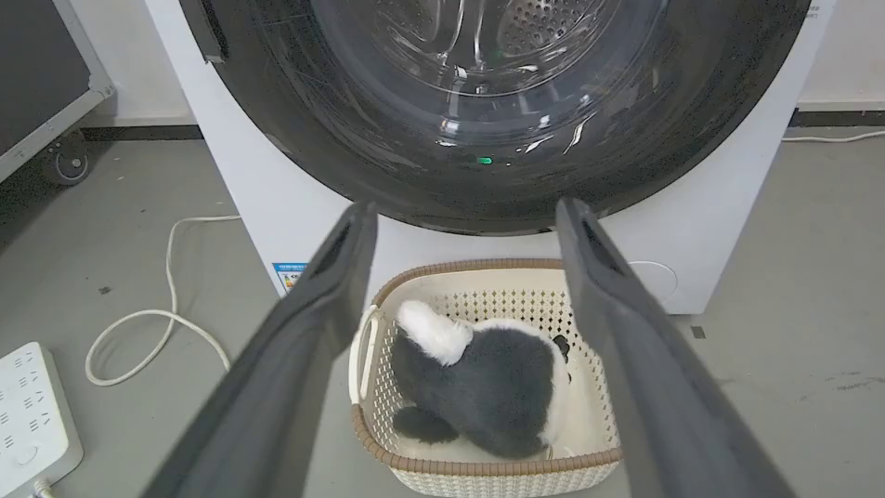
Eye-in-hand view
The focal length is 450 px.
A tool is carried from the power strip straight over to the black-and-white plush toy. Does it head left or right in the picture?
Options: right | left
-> right
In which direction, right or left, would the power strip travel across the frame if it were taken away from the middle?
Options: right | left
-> left
